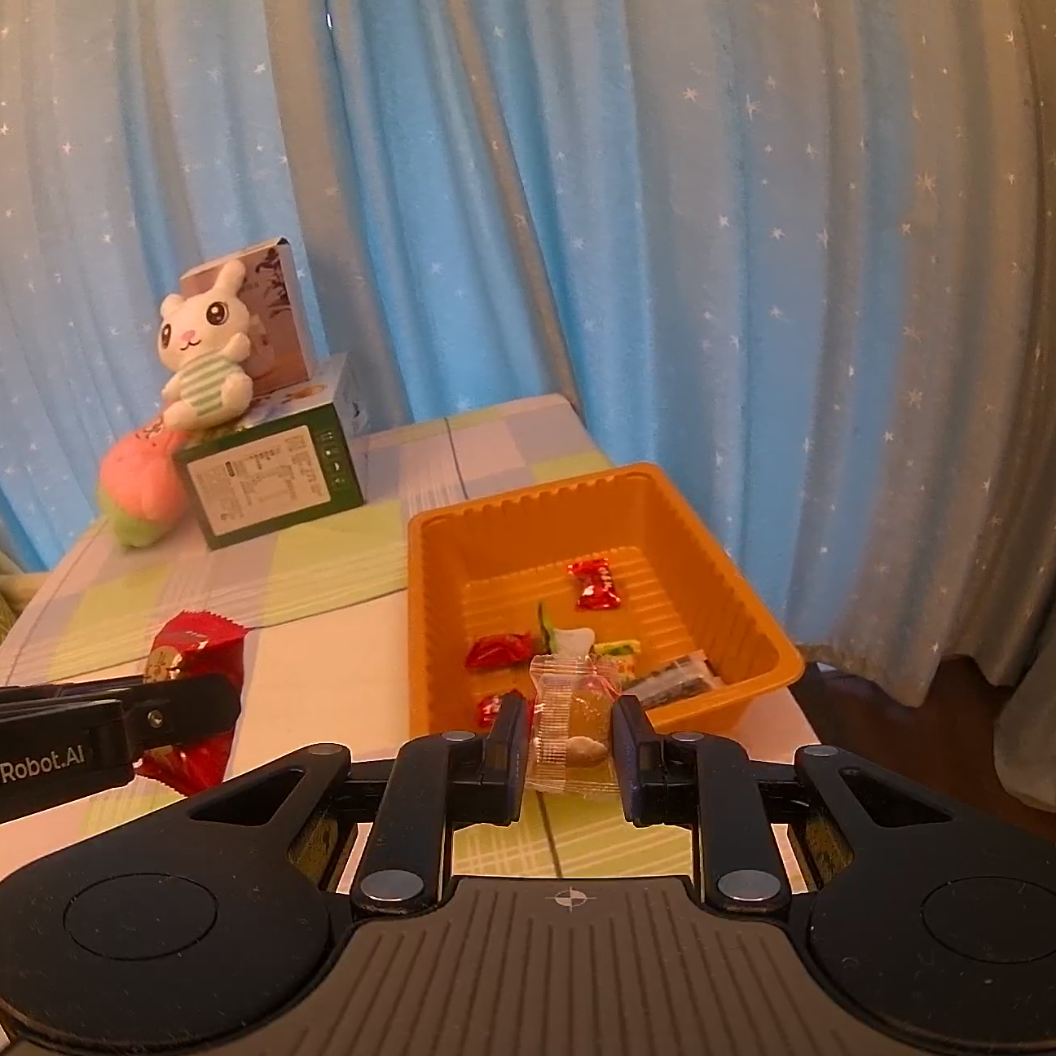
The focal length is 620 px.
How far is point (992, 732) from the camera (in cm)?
110.8
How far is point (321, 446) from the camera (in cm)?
61.6
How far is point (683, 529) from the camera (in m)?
0.444
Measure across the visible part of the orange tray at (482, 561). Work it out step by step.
Real span ≈ 22.9 cm
Opposite edges: (408, 602), (756, 595)
Span in pixels = √((756 - 408)² + (602 - 595)²) = 348 px
